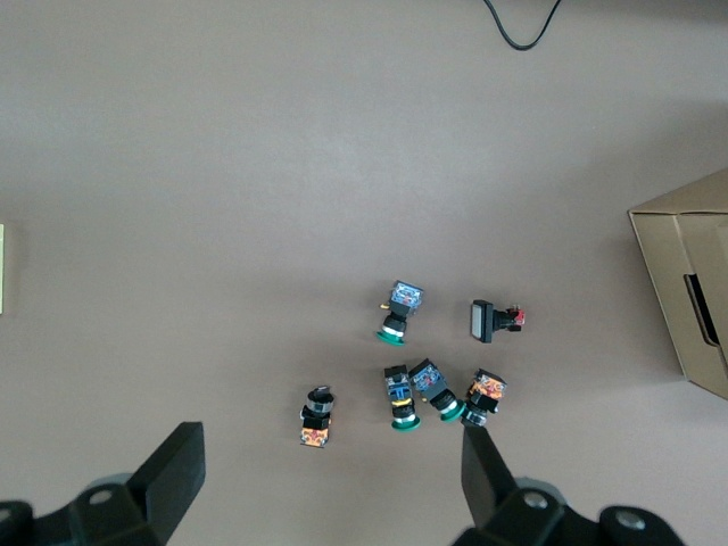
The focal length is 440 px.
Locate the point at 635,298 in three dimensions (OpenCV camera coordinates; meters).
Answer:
(0.352, 0.031, 0.573)

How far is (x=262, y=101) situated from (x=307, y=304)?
0.855 ft

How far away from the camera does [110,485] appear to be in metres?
0.11

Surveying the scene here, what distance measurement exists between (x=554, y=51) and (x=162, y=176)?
513 mm

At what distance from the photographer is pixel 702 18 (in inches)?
20.81

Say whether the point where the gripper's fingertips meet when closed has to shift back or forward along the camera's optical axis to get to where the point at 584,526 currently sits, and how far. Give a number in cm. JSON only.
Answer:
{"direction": "back", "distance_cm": 6.2}

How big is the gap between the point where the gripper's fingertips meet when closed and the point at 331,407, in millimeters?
431

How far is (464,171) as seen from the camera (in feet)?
1.82

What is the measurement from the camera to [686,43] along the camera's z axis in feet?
1.75

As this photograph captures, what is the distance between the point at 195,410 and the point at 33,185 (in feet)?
1.17

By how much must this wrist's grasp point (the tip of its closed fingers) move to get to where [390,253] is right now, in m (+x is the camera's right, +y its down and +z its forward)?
(0.041, -0.088, 0.403)

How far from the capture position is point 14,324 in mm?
583

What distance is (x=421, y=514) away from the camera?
0.61 meters

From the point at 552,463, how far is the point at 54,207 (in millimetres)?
746

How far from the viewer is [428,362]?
1.876 ft

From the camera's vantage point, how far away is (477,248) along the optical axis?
56.6 centimetres

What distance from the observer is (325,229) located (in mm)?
564

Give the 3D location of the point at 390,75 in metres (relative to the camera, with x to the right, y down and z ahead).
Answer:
(0.029, -0.245, 0.540)

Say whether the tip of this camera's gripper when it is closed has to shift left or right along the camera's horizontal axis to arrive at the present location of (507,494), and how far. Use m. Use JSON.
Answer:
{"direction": "right", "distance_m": 0.047}

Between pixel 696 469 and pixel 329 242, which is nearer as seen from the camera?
pixel 329 242

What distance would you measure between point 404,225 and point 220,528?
0.50 meters

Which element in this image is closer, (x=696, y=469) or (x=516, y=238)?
(x=516, y=238)

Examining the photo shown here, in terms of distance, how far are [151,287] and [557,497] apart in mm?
574

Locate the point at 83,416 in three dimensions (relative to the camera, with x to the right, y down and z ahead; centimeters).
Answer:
(-38.9, 19.5, 59.8)
